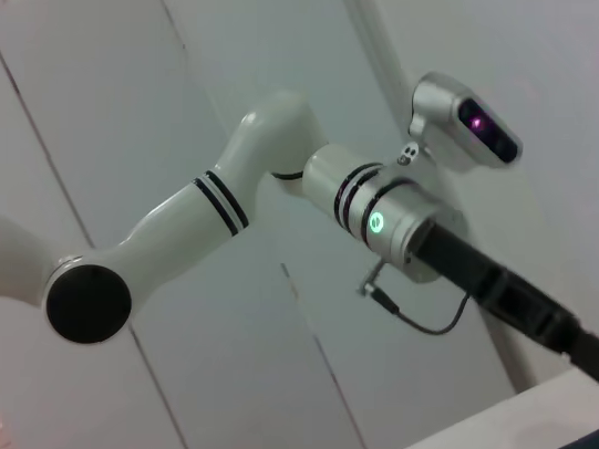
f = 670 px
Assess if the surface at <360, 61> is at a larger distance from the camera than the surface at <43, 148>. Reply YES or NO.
NO.
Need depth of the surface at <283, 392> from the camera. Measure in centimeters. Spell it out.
One hundred sixty-eight centimetres.
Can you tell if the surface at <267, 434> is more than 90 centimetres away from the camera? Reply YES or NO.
YES.
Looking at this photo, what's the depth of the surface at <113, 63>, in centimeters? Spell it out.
One hundred sixty-three centimetres.
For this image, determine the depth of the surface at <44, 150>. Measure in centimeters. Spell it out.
One hundred sixty-seven centimetres.
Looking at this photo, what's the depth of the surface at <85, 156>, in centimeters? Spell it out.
One hundred sixty-six centimetres.
